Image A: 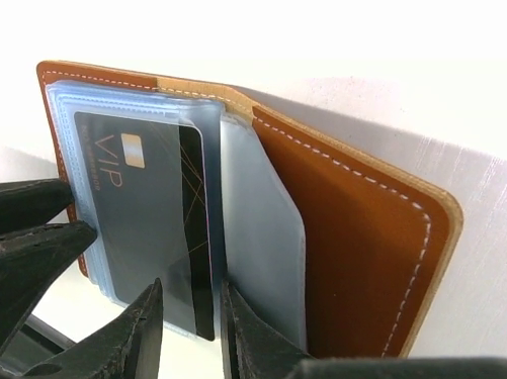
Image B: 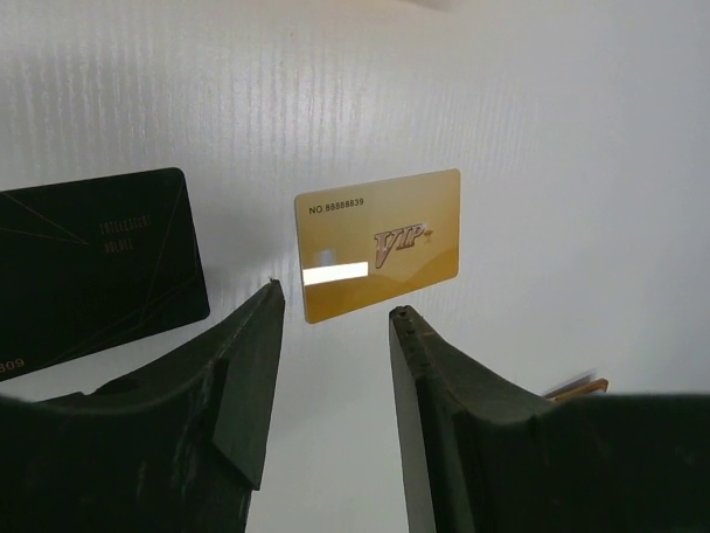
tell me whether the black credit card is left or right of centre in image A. left
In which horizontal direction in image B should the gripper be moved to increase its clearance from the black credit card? right
